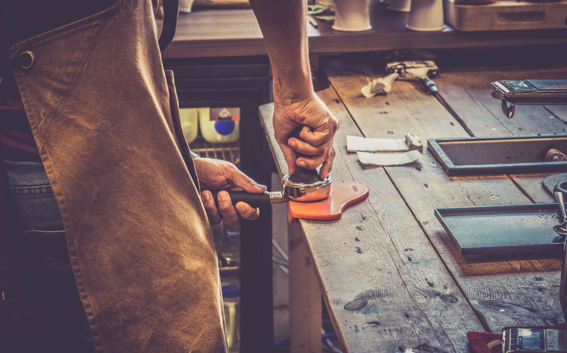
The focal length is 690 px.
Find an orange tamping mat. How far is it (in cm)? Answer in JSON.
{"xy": [329, 203], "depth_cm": 98.1}
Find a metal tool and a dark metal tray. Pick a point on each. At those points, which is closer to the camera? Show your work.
Metal tool: pixel (290, 186), depth: about 99.6 cm
Dark metal tray: pixel (503, 228), depth: about 89.6 cm
Compare the depths: 89.6 < 99.6
Closer: dark metal tray
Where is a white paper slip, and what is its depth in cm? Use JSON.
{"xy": [383, 144], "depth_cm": 116.3}
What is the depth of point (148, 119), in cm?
85.1
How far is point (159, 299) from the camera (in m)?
0.858
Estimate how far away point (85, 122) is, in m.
0.824
